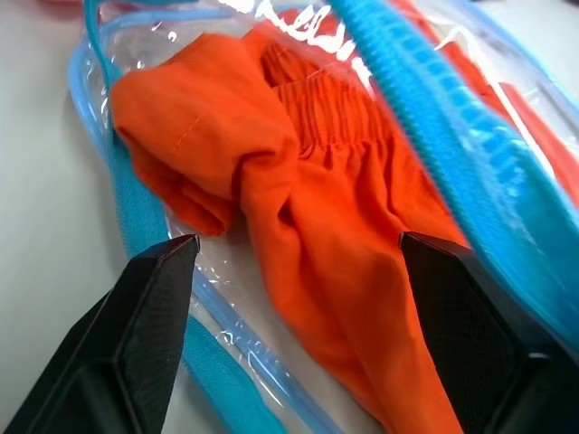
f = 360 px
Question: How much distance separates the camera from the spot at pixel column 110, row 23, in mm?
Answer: 142 mm

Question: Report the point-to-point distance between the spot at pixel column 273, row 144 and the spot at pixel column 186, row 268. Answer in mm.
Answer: 43 mm

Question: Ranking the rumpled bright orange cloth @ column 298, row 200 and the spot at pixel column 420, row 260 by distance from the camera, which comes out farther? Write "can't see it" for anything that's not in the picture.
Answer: the rumpled bright orange cloth @ column 298, row 200

